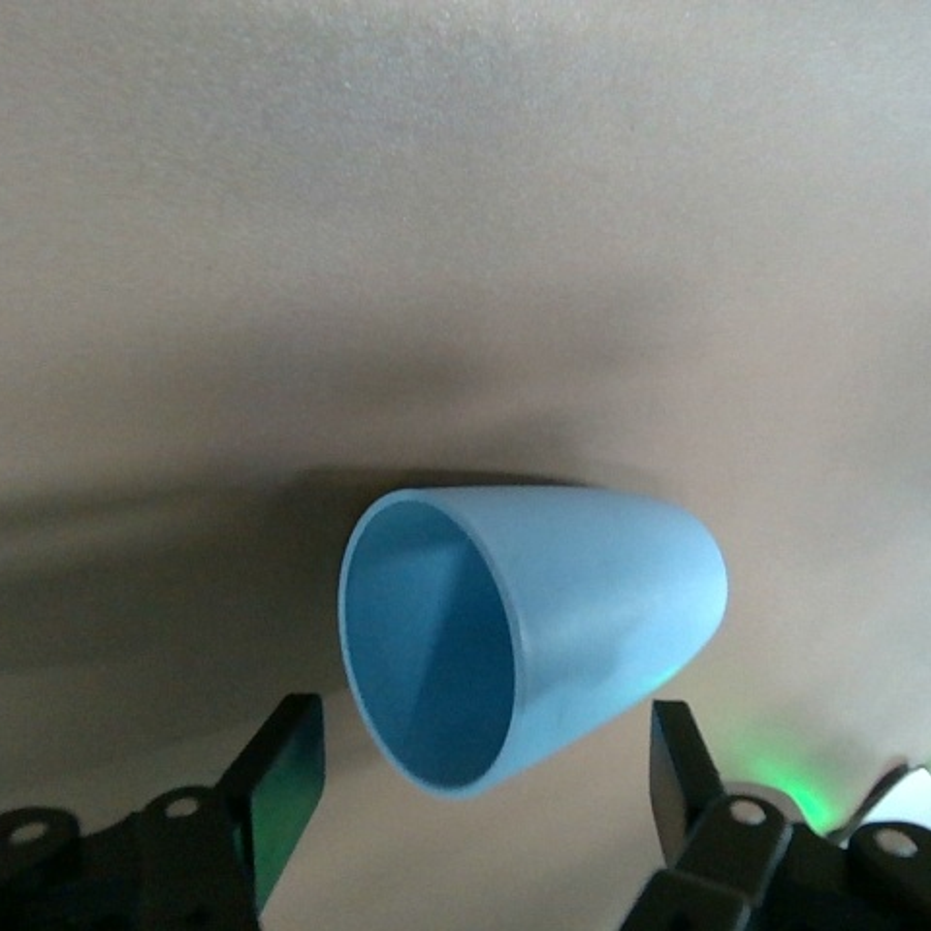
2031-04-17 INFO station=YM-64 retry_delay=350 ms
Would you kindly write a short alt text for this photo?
A light blue cup lies on its side near two black gripper fingers.

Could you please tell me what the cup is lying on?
A plain greyish-beige surface

From the wrist cam's point of view, where is the cup seen at (547, 629) relative to the gripper's aim, horizontally and vertically in mm?
13 mm right, then 28 mm up

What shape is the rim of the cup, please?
Round

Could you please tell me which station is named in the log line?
The station named in the log line is YM-64.

